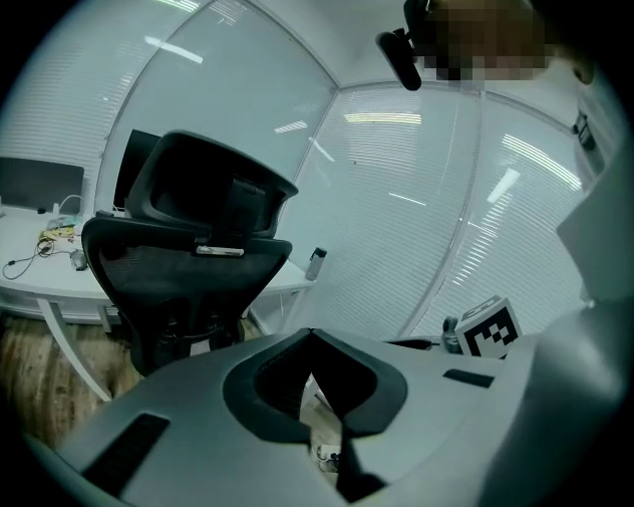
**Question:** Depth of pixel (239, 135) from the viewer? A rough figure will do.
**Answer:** 73cm

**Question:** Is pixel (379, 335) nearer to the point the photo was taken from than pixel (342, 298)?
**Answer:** Yes

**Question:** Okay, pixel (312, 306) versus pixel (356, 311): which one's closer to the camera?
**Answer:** Pixel (356, 311)

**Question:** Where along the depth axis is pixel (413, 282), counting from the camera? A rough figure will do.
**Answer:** 67cm

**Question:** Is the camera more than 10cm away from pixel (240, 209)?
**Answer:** Yes

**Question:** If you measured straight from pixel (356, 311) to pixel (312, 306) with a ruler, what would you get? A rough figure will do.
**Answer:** 32cm

